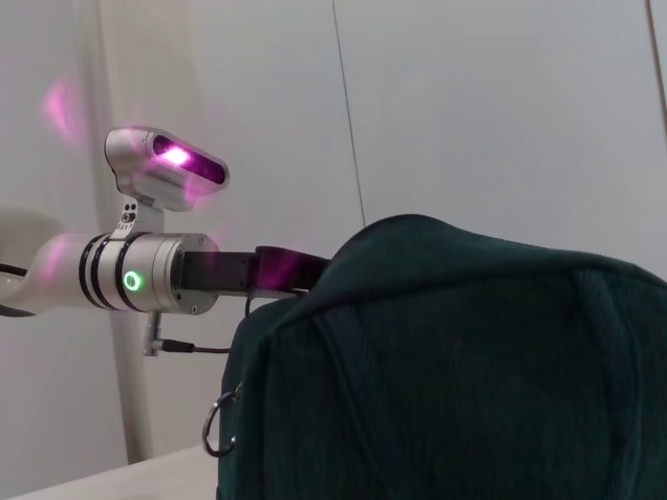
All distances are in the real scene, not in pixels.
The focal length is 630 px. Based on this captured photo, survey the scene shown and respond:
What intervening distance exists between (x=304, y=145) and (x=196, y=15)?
0.922 ft

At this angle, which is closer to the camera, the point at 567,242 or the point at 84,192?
the point at 567,242

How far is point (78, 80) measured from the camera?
113.3 centimetres

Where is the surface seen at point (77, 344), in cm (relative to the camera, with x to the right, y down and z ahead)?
(-46.5, 17.2, 116.6)

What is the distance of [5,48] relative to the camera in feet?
3.381

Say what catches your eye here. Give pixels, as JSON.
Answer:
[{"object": "bag", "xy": [438, 366]}]

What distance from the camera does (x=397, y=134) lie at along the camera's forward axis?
69.4 cm

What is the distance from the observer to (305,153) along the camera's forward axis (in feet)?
2.612

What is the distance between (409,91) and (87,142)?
0.709m

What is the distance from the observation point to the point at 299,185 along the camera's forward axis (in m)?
0.812

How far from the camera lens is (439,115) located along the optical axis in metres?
0.655

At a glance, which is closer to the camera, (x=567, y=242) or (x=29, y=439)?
(x=567, y=242)

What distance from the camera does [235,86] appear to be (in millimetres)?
872

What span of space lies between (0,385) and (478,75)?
35.79 inches

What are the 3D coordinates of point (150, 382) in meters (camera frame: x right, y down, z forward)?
(-0.346, 0.250, 1.210)

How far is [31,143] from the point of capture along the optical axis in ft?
3.534

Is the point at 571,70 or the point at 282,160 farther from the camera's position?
the point at 282,160

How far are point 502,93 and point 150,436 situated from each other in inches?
37.72
